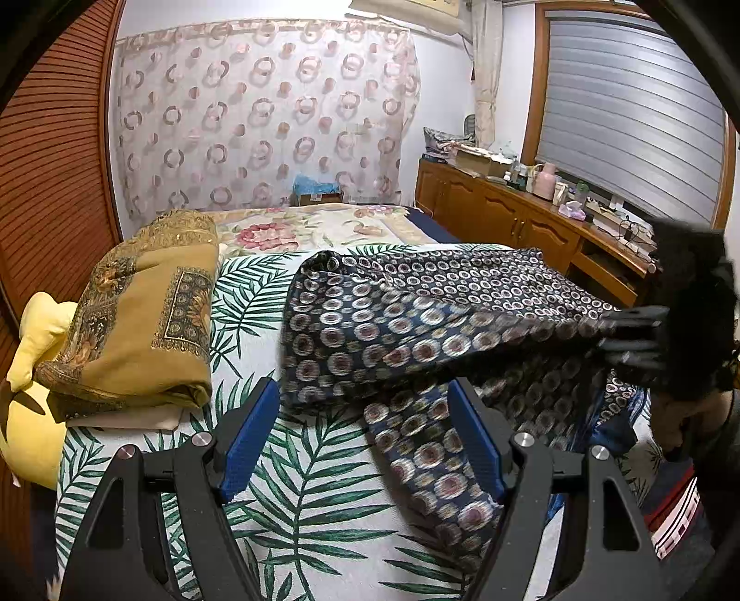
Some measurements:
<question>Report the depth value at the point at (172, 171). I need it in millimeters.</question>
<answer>~1483 mm</answer>
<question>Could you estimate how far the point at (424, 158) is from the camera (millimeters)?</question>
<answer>~2059 mm</answer>
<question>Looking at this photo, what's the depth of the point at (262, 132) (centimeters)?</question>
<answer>~159.1 cm</answer>
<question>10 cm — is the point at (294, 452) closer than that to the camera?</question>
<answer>nope</answer>
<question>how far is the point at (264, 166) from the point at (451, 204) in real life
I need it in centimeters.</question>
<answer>~135.6 cm</answer>
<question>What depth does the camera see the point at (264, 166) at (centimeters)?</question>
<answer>~174.0 cm</answer>
